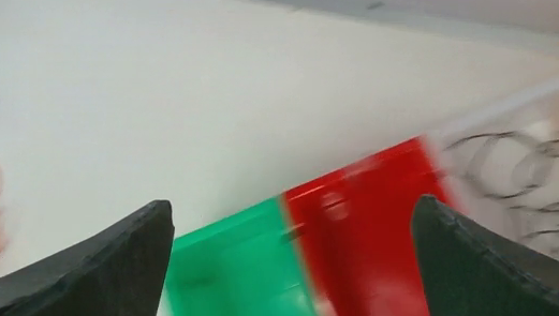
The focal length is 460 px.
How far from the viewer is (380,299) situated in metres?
0.397

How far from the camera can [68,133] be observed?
0.559 metres

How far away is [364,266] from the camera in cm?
40.8

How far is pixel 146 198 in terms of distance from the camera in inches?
19.90

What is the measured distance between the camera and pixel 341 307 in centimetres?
36.5

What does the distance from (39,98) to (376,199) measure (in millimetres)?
439

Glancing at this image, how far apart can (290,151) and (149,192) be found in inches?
6.39

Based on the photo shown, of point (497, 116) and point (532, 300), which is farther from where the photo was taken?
point (497, 116)

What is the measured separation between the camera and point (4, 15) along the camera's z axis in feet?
2.100

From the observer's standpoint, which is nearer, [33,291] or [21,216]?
[33,291]

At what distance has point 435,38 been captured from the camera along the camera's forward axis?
44.3 centimetres

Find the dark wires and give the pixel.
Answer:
(538, 189)

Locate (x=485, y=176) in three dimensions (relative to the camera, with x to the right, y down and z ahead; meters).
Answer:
(0.180, 0.016, 0.398)

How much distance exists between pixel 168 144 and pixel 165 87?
0.222ft

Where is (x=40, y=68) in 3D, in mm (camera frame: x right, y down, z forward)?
(-305, -115, 597)

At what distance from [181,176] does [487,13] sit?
0.345 metres

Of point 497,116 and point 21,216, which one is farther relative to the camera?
point 21,216

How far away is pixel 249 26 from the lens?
0.512 m
